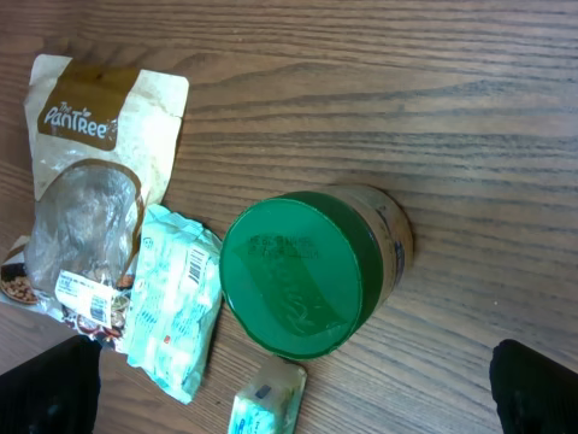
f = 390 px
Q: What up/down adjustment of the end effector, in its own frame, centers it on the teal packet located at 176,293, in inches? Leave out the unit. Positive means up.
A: -3.7
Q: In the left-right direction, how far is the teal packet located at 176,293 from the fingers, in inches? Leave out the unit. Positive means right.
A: -3.6
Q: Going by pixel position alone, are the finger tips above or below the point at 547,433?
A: above
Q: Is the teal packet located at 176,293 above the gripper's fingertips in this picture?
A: yes
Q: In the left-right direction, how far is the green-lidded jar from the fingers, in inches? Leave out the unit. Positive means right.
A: +0.2
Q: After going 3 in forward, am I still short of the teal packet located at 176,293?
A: yes
